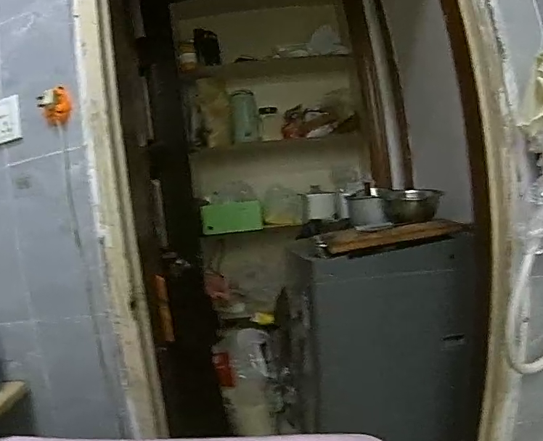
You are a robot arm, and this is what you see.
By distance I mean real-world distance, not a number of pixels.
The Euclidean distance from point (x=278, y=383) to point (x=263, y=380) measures 0.10 meters.
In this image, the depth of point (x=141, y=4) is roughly 1.52 meters.
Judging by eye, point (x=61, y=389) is 0.74 meters from the camera.
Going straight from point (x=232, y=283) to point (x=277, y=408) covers 0.61 meters.
